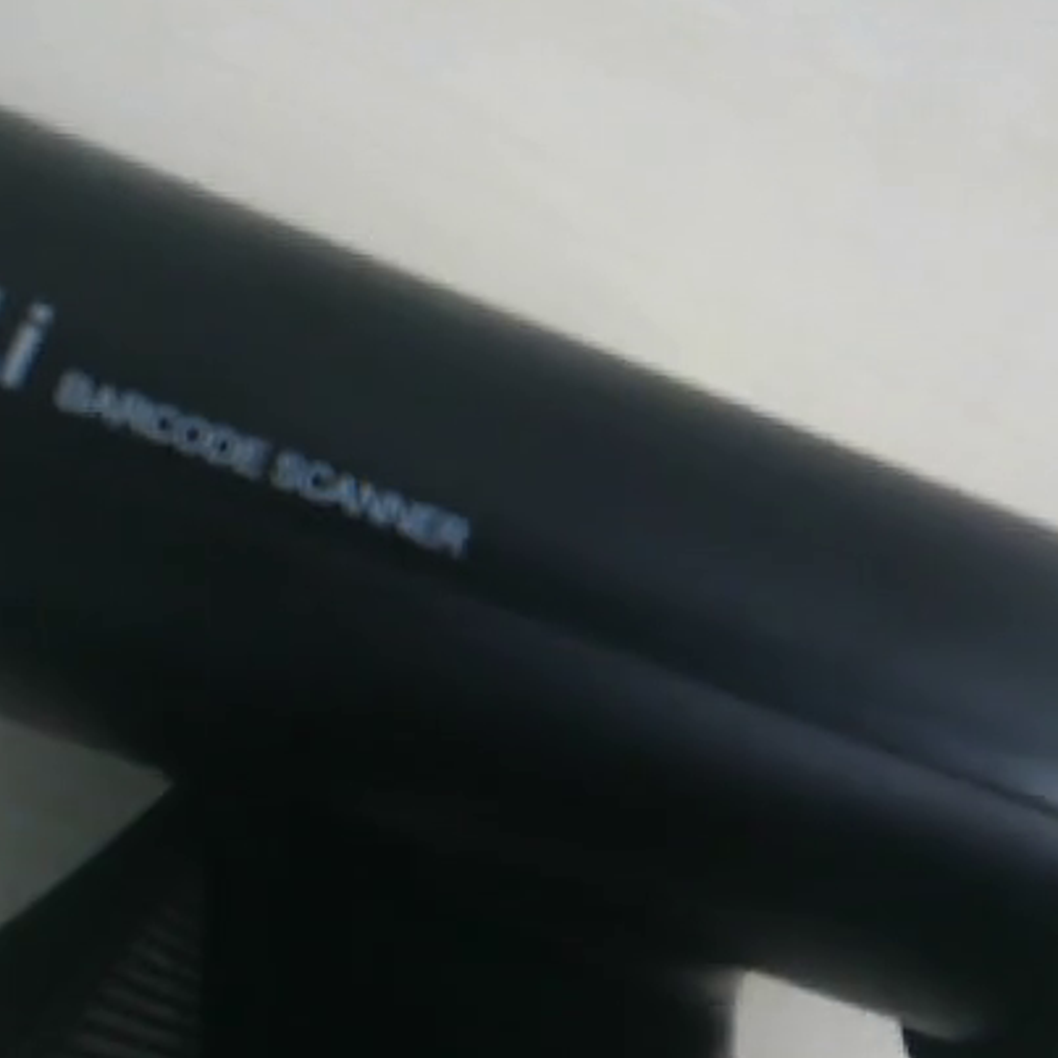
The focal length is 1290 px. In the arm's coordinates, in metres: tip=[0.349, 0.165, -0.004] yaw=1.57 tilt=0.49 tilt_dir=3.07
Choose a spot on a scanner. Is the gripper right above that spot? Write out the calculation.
Scanner: at (402, 597)
Going straight down, the gripper lands at: (573, 838)
Offset right in the picture ≈ -0.013 m
Offset up in the picture ≈ 0.020 m
Picture right, in the arm's axes = (cos(yaw), sin(yaw)) = (cos(1.57), sin(1.57)) = (0.001, 1.000)
Picture up, in the arm's axes = (-sin(yaw), cos(yaw)) = (-1.000, 0.001)
Move = offset right * picture right + offset up * picture up = -0.013 * (0.001, 1.000) + 0.020 * (-1.000, 0.001) = (-0.020, -0.013) m
Target = tip + move = (0.349, 0.165) + (-0.020, -0.013) = (0.329, 0.152) m
Distance to move = sqrt((-0.020)^2 + (-0.013)^2) = 0.024 m
Lined up (within 0.02 m)? 0.024 >= 0.02, so no
